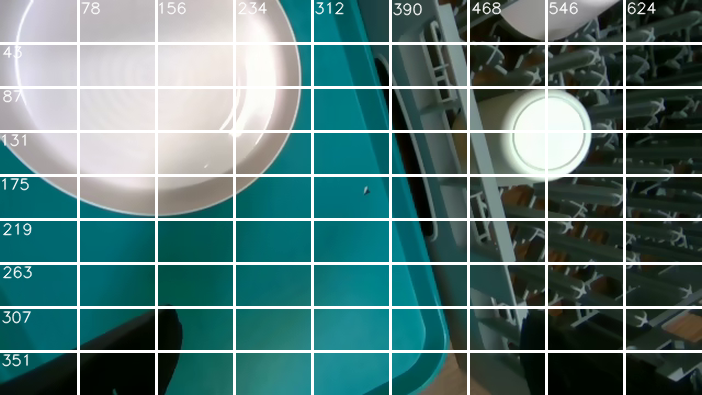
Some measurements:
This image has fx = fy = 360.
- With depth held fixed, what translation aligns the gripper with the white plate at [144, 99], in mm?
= left 141, up 27
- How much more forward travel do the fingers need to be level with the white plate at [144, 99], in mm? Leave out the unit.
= 174
